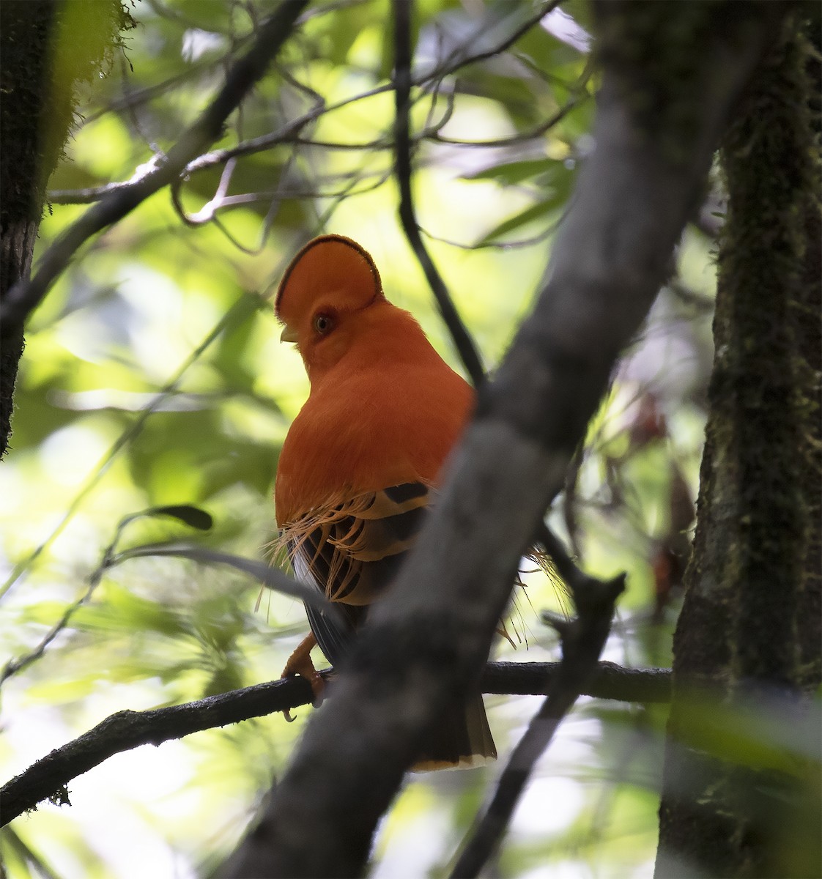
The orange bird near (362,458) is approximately 88 millimetres in width.
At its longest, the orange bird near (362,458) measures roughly 260 millimetres.
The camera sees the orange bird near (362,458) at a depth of 734 millimetres.
